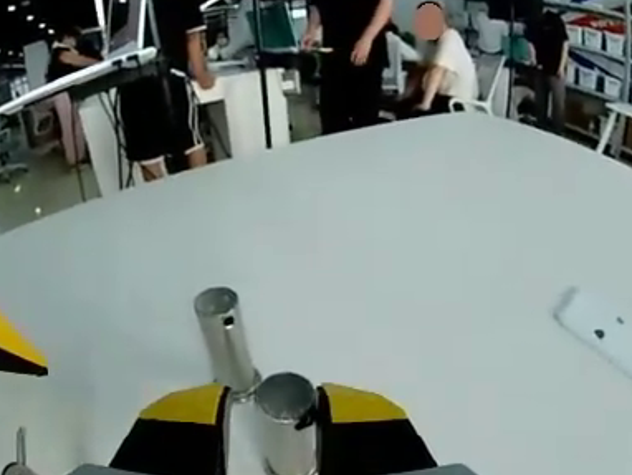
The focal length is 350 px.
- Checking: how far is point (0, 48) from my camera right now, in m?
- 2.690 metres
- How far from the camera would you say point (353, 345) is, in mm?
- 198 millimetres
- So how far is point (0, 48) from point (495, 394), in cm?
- 554.1 centimetres
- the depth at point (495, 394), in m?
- 0.160 metres
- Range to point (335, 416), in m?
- 0.084 metres
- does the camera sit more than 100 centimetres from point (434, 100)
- yes
